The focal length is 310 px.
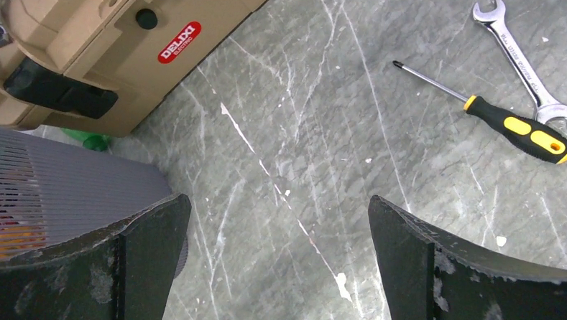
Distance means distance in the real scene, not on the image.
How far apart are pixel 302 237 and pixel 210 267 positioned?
5.80 inches

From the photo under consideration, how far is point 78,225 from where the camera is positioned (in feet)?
1.041

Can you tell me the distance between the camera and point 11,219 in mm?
266

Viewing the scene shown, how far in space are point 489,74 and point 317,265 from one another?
295mm

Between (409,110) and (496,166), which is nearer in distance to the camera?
(496,166)

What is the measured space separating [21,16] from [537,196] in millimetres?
553

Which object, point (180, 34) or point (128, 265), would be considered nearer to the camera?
point (128, 265)

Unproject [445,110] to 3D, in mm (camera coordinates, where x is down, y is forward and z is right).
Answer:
(-56, 348, 185)

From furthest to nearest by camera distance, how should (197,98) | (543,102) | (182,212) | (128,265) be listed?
(197,98) > (543,102) > (182,212) > (128,265)

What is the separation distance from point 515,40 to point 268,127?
306mm

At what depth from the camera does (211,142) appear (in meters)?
0.471

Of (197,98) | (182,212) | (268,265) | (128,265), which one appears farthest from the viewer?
(197,98)

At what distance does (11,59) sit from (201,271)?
335 millimetres

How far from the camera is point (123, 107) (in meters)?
0.471

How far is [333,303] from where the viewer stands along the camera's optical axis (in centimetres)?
36.7

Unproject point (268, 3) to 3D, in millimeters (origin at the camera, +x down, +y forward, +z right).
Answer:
(-234, 465, -22)

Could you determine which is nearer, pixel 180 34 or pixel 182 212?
pixel 182 212

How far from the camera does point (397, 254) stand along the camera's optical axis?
0.109 meters

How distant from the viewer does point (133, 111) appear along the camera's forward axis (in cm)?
49.0

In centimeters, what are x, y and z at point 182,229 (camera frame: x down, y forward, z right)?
(3.1, 14.0, -4.6)

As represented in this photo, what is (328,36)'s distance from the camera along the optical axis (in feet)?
1.375

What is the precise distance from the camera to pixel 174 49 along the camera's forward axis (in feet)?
1.439

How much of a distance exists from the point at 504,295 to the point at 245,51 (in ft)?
1.532
